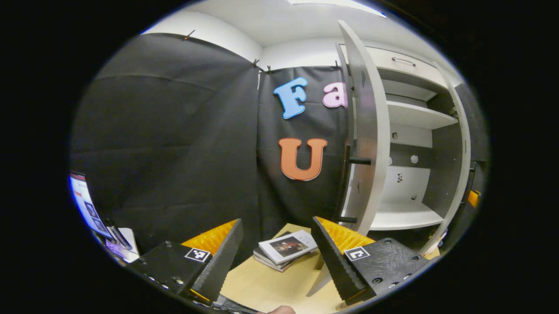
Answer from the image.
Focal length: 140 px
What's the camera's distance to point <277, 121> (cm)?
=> Roughly 102cm.
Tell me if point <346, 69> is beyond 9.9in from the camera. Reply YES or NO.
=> YES
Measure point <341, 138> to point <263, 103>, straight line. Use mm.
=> Approximately 656mm.
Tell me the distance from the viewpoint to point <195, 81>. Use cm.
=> Roughly 54cm from the viewpoint.
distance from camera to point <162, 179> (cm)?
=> It's about 47cm away.
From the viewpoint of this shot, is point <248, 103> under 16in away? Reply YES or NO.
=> NO
